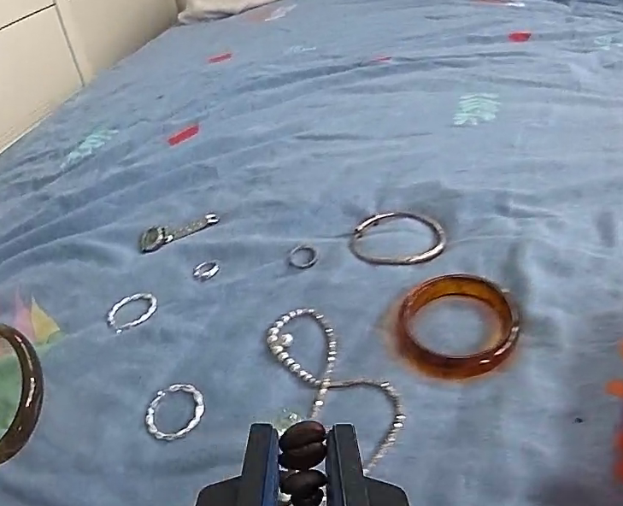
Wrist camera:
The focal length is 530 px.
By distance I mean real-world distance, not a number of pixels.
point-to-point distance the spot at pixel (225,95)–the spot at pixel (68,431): 55 centimeters.
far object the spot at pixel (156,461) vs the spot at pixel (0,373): The spot at pixel (0,373).
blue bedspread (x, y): (461,124)
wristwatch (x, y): (166,235)
